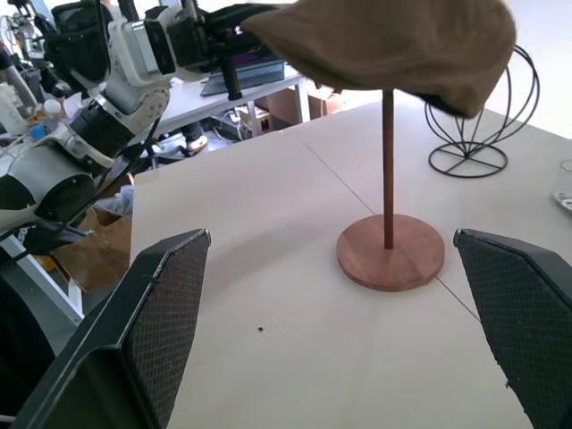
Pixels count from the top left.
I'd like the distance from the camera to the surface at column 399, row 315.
15.5 inches
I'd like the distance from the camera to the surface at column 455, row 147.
26.1 inches
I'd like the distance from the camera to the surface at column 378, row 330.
15.2 inches
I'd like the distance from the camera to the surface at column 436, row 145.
26.7 inches
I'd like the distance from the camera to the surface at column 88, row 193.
14.8 inches
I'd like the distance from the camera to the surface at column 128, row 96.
13.4 inches
